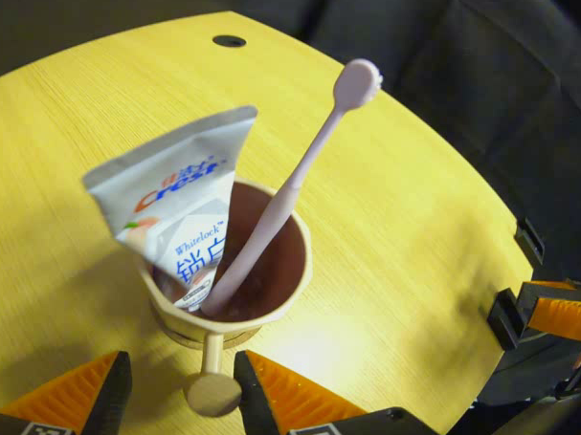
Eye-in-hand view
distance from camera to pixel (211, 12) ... 0.42 m.
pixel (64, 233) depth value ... 0.20 m.
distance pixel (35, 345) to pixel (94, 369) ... 0.12 m.
